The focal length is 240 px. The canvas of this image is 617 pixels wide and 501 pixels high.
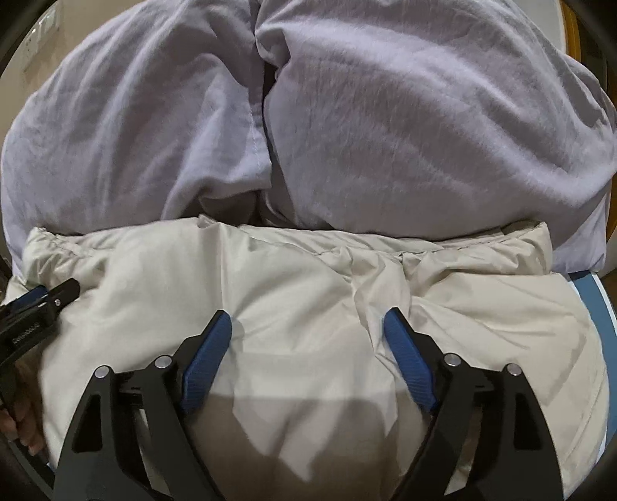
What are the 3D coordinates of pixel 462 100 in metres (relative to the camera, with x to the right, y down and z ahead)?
(0.127, -0.126, 0.140)

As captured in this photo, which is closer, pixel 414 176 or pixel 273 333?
pixel 273 333

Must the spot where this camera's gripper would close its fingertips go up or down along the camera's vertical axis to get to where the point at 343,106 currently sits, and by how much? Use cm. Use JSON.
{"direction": "up", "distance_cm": 15.6}

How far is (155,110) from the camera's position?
0.559 feet

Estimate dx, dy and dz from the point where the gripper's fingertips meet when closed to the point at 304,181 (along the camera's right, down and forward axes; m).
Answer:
(-0.007, -0.101, 0.088)

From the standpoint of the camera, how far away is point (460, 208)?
18.7 cm

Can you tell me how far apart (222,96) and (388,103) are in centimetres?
14.6

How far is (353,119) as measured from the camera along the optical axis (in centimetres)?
17.6

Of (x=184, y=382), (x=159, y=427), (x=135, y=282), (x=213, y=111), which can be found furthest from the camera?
(x=213, y=111)

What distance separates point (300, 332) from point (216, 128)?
0.592ft

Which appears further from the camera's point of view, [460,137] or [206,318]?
[460,137]

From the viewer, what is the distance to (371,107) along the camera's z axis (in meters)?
0.164

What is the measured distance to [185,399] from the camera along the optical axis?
0.201 ft

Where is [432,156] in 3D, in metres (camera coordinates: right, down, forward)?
(0.101, -0.078, 0.168)

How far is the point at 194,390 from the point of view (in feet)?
0.226

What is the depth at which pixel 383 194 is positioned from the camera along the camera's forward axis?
205 millimetres

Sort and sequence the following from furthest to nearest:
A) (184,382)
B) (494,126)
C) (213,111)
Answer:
(213,111) > (494,126) > (184,382)

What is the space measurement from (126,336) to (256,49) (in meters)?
0.245

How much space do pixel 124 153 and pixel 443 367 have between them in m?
0.315

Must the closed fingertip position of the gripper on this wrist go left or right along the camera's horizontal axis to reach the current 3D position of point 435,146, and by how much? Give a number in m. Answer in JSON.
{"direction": "right", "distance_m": 0.101}

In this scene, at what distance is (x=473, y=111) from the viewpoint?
0.141 metres

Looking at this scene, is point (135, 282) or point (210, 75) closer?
point (135, 282)

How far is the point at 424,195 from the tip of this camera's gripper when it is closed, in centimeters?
14.7

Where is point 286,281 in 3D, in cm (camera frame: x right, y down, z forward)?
(-1.4, 1.8, 13.6)

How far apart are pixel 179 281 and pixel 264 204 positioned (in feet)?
0.438

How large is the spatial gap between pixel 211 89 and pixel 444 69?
0.684 ft

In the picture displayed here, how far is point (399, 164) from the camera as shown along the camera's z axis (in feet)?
0.606
